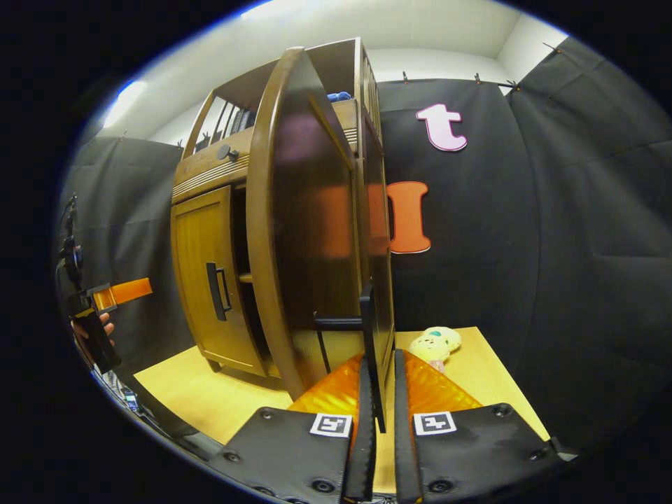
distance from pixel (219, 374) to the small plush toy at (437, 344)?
Somewhere around 74.2 centimeters.

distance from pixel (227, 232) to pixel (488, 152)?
Somewhere around 103.3 centimeters.

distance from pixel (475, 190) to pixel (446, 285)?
Somewhere around 48.0 centimeters.

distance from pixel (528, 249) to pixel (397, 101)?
Somewhere around 100.1 centimeters.

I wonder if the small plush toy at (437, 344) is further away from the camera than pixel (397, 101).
no

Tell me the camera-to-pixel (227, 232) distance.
That's 46.0 centimeters.

